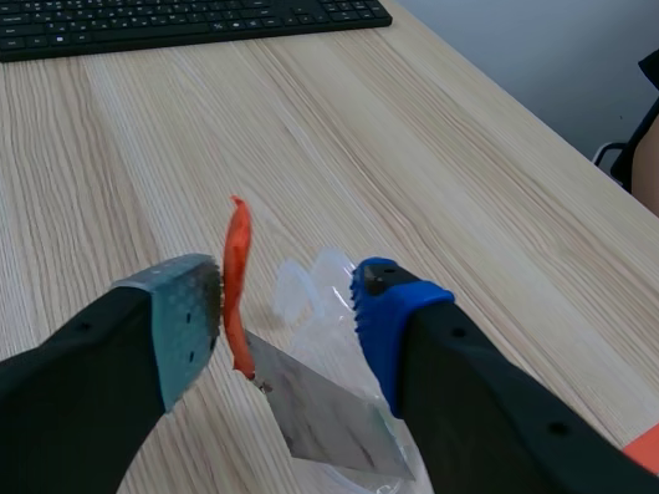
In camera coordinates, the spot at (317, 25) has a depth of 22.0 in.
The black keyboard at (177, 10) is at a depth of 20.6 in.
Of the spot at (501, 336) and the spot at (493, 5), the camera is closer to the spot at (501, 336).
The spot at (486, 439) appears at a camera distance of 2.4 in.
